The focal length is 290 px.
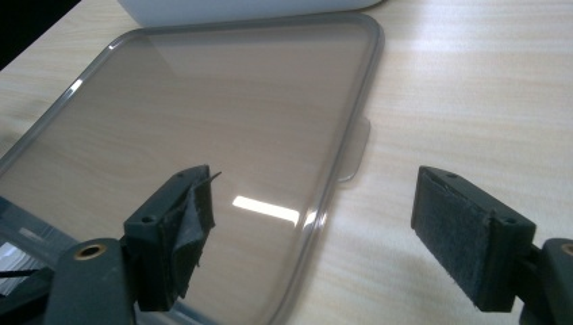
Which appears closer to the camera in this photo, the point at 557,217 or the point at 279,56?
the point at 557,217

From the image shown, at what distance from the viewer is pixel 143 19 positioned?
32.7cm

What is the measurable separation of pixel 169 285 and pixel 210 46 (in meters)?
0.253

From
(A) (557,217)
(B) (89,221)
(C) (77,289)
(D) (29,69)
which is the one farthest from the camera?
(D) (29,69)

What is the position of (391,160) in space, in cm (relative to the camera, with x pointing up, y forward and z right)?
(0.1, 15.7, 5.6)

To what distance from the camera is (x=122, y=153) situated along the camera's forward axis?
9.14 inches

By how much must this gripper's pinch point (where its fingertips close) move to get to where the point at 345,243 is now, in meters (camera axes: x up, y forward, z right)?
(-0.033, 0.030, 0.020)

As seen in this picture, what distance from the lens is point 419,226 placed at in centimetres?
9.7

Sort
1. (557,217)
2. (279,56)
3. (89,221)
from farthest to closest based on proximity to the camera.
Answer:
(279,56) > (89,221) > (557,217)

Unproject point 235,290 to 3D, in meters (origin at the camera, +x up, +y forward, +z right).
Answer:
(-0.064, 0.147, -0.025)

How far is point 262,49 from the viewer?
248mm

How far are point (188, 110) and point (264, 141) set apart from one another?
8.2 cm

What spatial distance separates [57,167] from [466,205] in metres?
0.300

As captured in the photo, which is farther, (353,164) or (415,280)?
(353,164)

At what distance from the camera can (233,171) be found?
0.188m

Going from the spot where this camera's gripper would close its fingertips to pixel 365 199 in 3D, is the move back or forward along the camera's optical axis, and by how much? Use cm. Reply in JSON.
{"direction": "forward", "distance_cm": 3.8}

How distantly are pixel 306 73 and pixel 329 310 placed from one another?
15.6 centimetres

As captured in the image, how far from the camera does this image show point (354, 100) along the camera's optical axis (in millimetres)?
188

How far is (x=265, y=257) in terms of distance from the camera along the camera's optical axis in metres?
0.151

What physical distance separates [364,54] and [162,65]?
19.3cm

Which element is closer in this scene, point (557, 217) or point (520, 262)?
point (520, 262)

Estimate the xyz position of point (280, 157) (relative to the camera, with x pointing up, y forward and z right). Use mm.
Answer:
(3, 182, -3)

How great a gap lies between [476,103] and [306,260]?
125 millimetres

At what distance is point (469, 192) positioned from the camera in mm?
75

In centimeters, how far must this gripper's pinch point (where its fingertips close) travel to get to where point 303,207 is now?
5.0

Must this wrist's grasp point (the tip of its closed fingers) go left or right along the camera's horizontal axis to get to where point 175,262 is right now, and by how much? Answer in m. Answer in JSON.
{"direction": "left", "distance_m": 0.035}

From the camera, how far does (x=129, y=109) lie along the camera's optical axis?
10.35 inches
